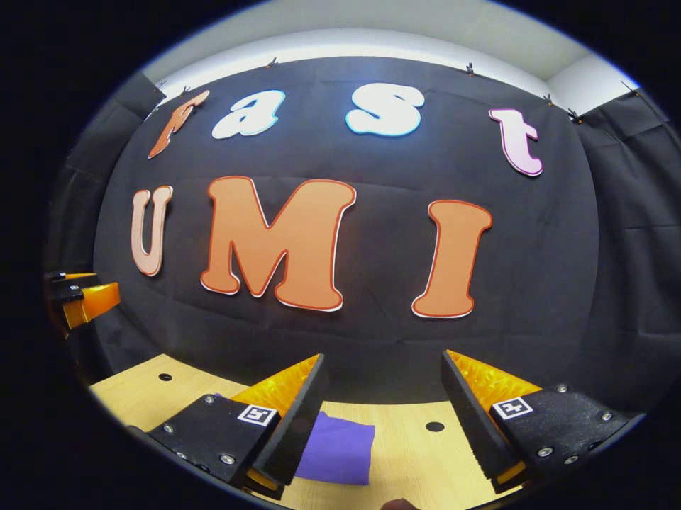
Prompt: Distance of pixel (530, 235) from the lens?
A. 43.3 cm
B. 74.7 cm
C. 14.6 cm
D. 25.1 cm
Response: D.

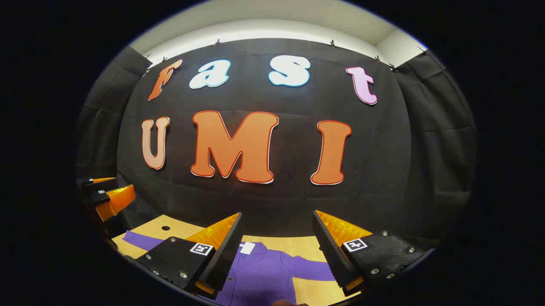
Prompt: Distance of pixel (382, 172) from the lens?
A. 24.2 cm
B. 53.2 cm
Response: B.

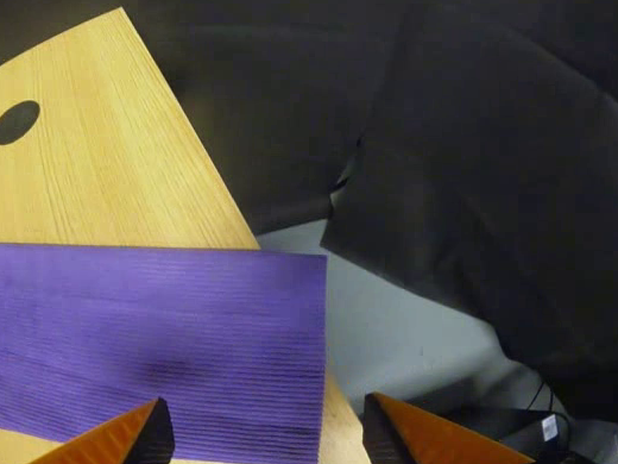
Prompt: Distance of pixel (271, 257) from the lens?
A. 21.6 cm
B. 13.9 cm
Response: A.

